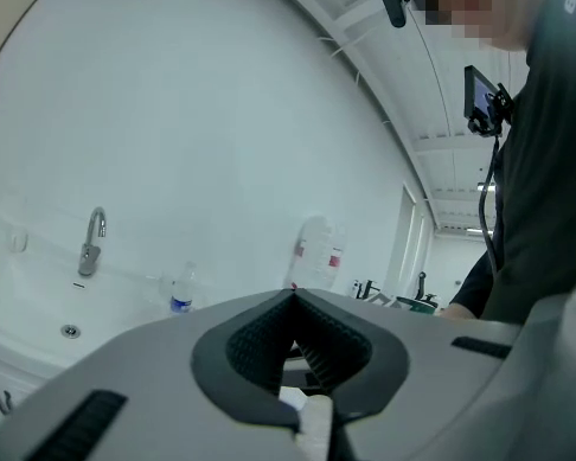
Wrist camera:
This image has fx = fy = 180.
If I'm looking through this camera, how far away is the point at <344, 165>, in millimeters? 1328 millimeters
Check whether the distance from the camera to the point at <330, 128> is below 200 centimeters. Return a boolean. true
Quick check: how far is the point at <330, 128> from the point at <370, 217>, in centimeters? 99.0 centimeters
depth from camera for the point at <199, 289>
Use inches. 30.9 inches
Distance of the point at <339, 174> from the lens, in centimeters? 130.4 centimeters
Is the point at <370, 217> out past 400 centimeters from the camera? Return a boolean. false
